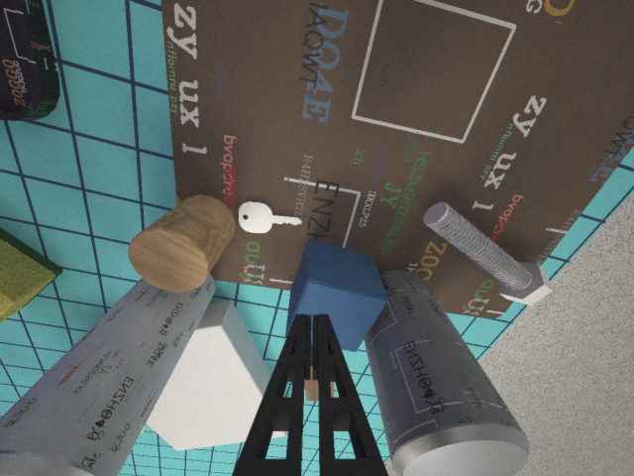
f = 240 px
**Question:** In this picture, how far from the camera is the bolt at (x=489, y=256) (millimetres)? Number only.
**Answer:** 176

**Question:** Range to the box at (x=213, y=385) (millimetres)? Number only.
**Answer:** 235

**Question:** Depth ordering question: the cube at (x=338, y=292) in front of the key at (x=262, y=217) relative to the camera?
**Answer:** yes

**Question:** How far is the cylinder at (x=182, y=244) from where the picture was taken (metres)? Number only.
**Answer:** 0.129

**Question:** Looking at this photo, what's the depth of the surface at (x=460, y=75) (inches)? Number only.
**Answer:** 5.6

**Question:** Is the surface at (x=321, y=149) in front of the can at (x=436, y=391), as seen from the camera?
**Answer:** no

